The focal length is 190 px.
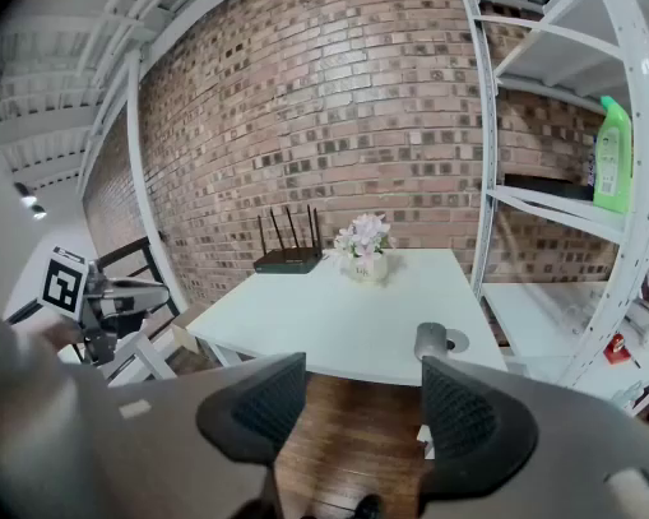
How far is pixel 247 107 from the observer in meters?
0.803

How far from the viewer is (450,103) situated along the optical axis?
19.35 inches

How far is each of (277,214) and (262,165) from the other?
25.7 cm

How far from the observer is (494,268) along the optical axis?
64.6 cm

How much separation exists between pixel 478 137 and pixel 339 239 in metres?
0.648

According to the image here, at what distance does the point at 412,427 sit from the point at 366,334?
0.739 metres

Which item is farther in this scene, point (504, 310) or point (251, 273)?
point (251, 273)

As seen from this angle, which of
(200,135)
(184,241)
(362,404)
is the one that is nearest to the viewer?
(362,404)

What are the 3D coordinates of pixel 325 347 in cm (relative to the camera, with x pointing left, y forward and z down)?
(0.2, 38.6, 18.4)

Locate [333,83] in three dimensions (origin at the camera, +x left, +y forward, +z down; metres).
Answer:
(-0.003, 0.627, -0.712)

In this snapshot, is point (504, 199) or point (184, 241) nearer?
point (504, 199)

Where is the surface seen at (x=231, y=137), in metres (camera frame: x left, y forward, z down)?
(0.510, 0.900, -0.632)

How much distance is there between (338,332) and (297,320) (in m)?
0.119

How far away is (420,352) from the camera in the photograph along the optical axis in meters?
0.295

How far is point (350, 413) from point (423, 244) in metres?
0.908

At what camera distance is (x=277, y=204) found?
952mm

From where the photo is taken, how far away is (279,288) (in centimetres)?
66.1

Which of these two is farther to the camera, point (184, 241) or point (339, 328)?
point (184, 241)

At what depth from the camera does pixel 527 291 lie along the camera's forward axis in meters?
0.527

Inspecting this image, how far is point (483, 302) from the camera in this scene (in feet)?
2.280

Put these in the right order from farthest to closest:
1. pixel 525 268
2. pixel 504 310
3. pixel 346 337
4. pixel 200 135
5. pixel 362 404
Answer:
1. pixel 200 135
2. pixel 362 404
3. pixel 525 268
4. pixel 504 310
5. pixel 346 337

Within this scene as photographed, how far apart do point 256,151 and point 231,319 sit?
0.778 metres

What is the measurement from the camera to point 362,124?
2.149ft
